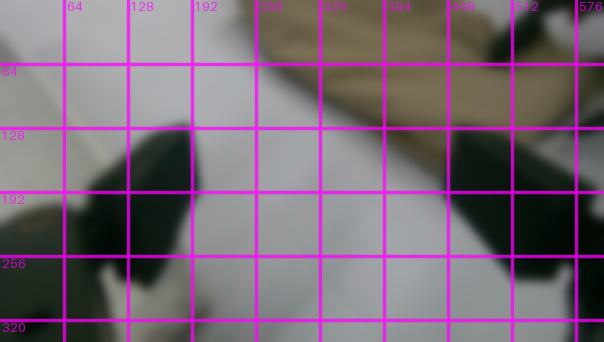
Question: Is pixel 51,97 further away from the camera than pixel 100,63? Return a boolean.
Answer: False

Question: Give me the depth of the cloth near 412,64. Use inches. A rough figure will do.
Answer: About 9 inches

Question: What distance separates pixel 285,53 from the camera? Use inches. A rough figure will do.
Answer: About 10 inches

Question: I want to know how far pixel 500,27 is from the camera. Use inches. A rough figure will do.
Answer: About 12 inches

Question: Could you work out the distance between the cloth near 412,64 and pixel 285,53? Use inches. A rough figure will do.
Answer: About 4 inches

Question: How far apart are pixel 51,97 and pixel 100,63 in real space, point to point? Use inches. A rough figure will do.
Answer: About 6 inches

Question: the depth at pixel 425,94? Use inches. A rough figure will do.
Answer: About 9 inches

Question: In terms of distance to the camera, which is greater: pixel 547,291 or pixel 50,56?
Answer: Pixel 50,56

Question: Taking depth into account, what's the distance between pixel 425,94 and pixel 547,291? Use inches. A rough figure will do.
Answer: About 6 inches

